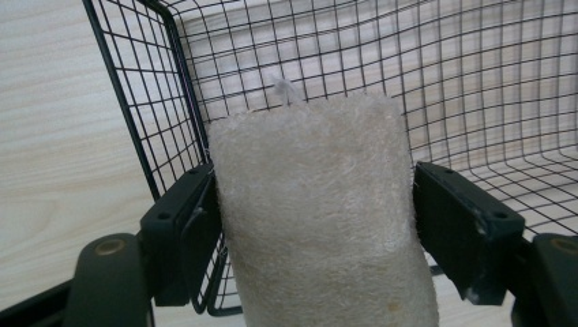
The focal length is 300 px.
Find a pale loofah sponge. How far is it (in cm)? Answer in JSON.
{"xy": [311, 160], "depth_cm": 7.4}
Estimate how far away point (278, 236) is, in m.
0.078
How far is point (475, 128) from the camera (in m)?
0.205
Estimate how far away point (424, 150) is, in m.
0.207
